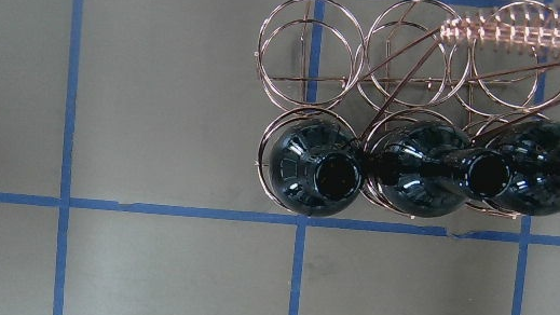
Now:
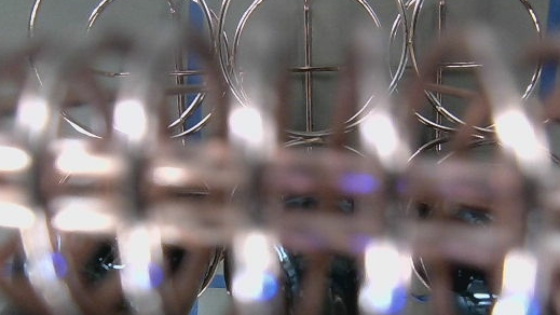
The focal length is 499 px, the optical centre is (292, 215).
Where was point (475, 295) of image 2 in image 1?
[516, 183]
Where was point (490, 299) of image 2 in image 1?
[525, 183]
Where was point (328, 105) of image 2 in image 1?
[400, 103]
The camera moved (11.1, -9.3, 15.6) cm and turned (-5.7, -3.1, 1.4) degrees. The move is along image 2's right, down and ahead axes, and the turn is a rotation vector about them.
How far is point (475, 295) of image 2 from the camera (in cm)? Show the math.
In image 1: (516, 183)
Lens distortion: small
Without the rotation = (516, 183) rotated by (5.7, 3.1, -1.4) degrees = (551, 125)
Disparity in y = 125 − 295 = -170 px
Pixels from centre = 125 − 215 = -90 px
Depth = (focal length × move down − pixels from centre × move ahead) / disparity = (499 × (-9.3) − (-90) × 15.6) / (-170) = (-4640.7 − (-1404)) / (-170) = -3236.7 / (-170) = 19.0 cm
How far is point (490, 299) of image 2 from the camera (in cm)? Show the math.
In image 1: (525, 183)
Lens distortion: small
Without the rotation = (525, 183) rotated by (5.7, 3.1, -1.4) degrees = (560, 125)
Disparity in y = 125 − 299 = -174 px
Pixels from centre = 125 − 215 = -90 px
Depth = (focal length × move down − pixels from centre × move ahead) / disparity = (499 × (-9.3) − (-90) × 15.6) / (-174) = (-4640.7 − (-1404)) / (-174) = -3236.7 / (-174) = 18.6 cm
